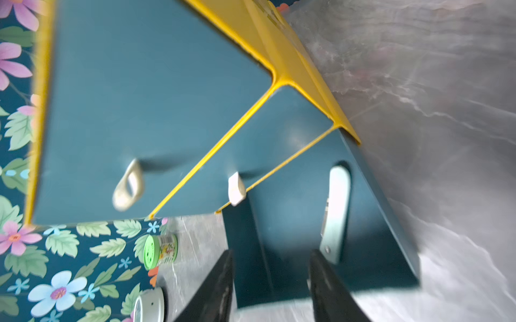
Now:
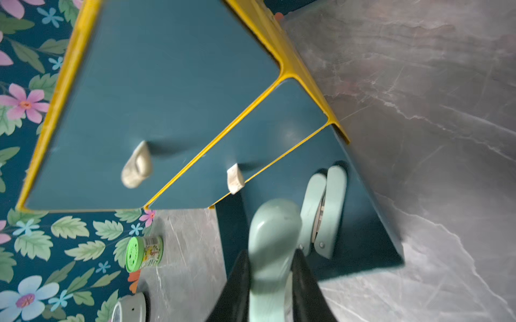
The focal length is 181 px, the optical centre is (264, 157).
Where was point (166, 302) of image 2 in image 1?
[182, 298]
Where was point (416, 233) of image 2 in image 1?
[436, 245]
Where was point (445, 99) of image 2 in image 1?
[472, 92]
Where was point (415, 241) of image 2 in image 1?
[435, 254]
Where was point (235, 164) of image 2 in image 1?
[235, 173]
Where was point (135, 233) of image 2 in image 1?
[153, 231]
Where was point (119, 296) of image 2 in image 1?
[141, 289]
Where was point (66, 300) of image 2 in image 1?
[94, 293]
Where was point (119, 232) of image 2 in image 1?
[137, 230]
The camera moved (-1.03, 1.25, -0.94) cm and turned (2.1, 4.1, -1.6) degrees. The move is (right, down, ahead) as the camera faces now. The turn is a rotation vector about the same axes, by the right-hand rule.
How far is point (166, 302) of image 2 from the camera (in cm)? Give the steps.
In image 1: (182, 298)
Lens distortion: small, but non-square pixels can throw off triangulation
Estimated depth ≈ 37.7 cm
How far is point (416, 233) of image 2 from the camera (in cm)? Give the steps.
In image 1: (436, 245)
Lens distortion: small
Without the rotation = (436, 245) rotated by (-2.1, -4.1, 1.6) degrees = (413, 252)
Shift in y = 252 - 233 = 19 px
Pixels from centre = 252 - 157 = 95 px
Depth = (focal length · move down - pixels from centre · move ahead) / shift = (181 · 1.25 - 95 · (-0.94)) / 19 = (226.25 - (-89.3)) / 19 = 315.55 / 19 = 16.6 cm
